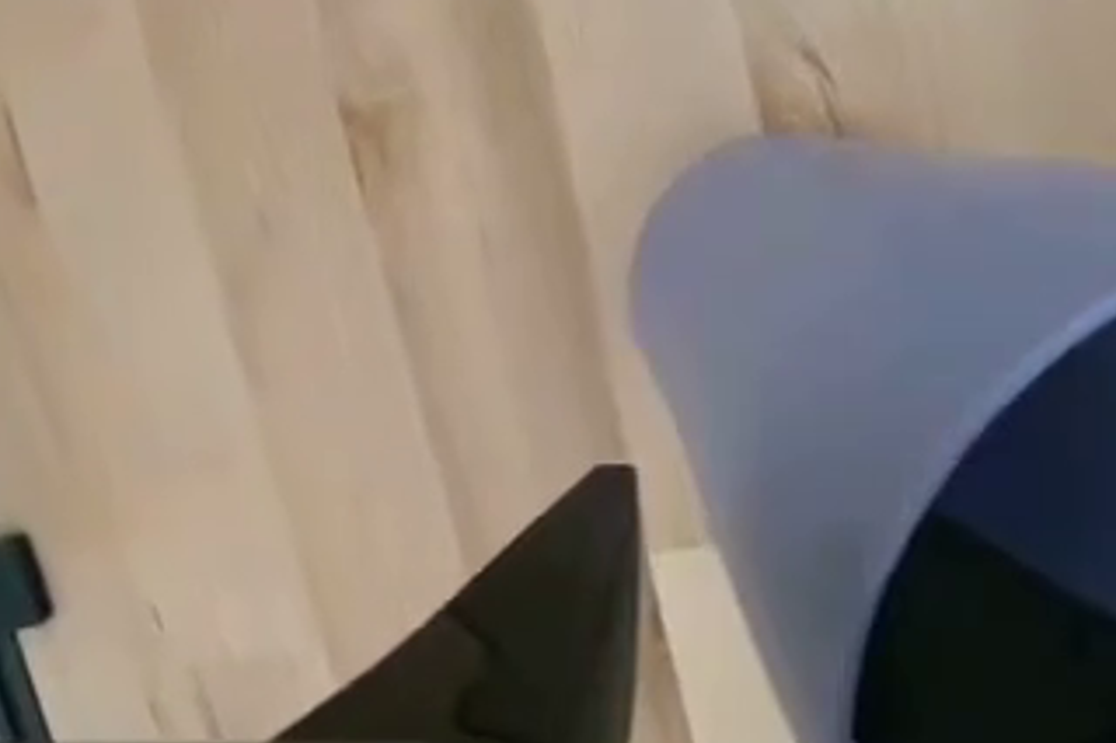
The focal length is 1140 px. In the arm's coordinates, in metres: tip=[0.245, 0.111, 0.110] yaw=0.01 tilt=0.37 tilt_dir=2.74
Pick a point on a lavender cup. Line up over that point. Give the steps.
Lavender cup: pixel (1103, 381)
Spot straight below the gripper: (749, 508)
Gap right in the image ~ 0.034 m
Gap up in the image ~ 0.001 m
Image right, in the arm's axes = (cos(yaw), sin(yaw)) = (cos(0.01), sin(0.01)) = (1.000, 0.010)
Image up, in the arm's axes = (-sin(yaw), cos(yaw)) = (-0.010, 1.000)
Move = gap right * image right + gap up * image up = 0.034 * (1.000, 0.010) + 0.001 * (-0.010, 1.000) = (0.034, 0.001) m
Goal = tip + move = (0.245, 0.111) + (0.034, 0.001) = (0.279, 0.112) m
Distance to move = sqrt(0.034**2 + 0.001**2) = 0.034 m
Lined up to begin with (within 0.02 m)? 0.034 >= 0.02, so no
